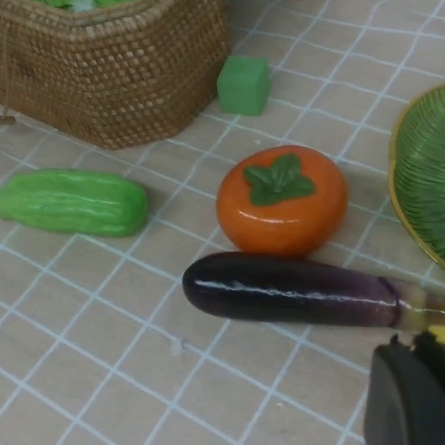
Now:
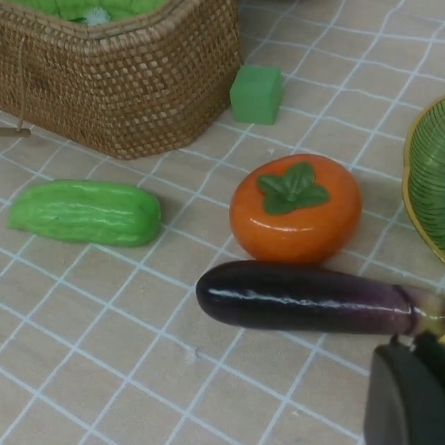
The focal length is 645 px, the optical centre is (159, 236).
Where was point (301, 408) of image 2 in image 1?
[286, 399]
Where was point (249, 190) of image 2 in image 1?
[235, 181]
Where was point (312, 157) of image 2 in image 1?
[299, 149]
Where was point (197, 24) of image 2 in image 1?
[186, 13]
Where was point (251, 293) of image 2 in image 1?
[237, 284]
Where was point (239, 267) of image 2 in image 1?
[226, 259]
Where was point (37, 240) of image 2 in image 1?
[22, 229]
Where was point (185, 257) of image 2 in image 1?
[171, 248]
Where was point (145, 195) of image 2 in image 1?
[131, 185]
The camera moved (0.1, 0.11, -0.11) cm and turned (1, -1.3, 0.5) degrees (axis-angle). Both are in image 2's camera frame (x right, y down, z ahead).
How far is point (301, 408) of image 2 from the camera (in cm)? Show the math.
In image 1: (286, 399)
Lens distortion: small
Corrected for the turn = (286, 399) rotated by (-1, 1.3, -0.5) degrees = (303, 411)
Shift in y = 411 - 408 = 3 px, too small to triangulate
Depth by eye ≈ 38.8 cm
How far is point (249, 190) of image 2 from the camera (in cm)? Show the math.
In image 1: (235, 181)
Lens distortion: small
Corrected for the turn = (235, 181) rotated by (-1, 1.3, -0.5) degrees = (249, 191)
Shift in y = 191 - 190 = 1 px, too small to triangulate
Depth by eye ≈ 43.3 cm
